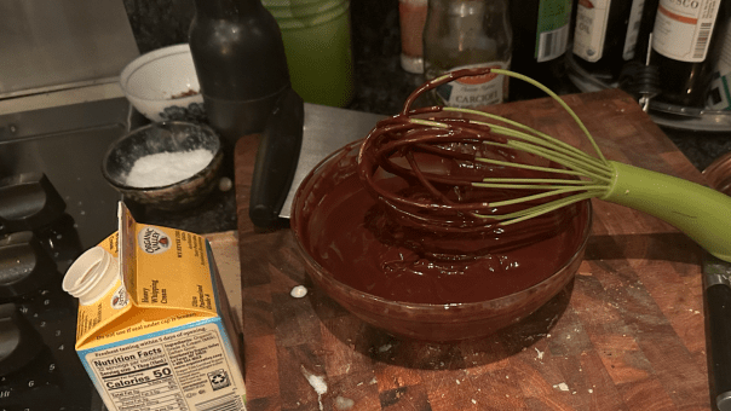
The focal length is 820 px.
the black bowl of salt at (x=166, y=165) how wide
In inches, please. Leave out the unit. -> 3.6
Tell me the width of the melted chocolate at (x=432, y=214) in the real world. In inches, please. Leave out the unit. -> 6.4
